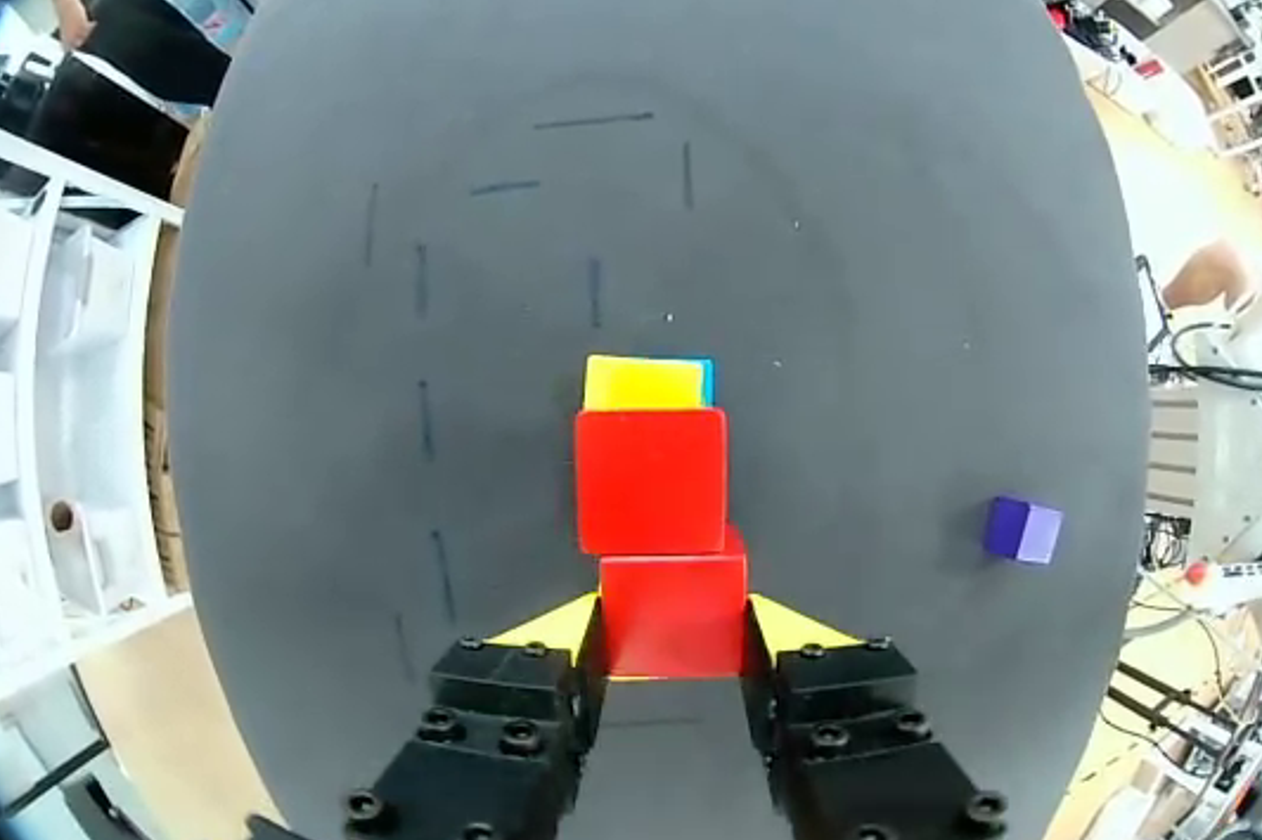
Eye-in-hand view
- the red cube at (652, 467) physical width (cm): 3.0
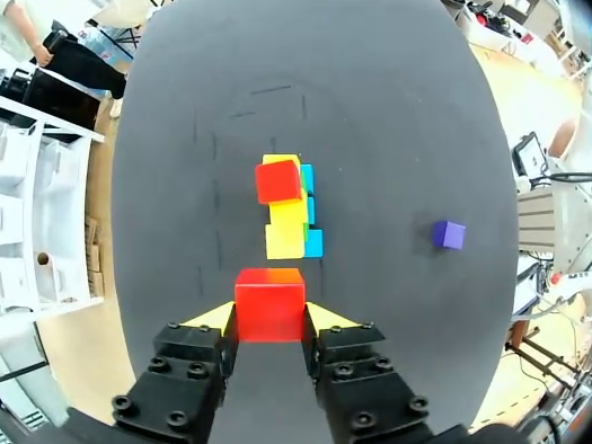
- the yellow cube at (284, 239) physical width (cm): 3.1
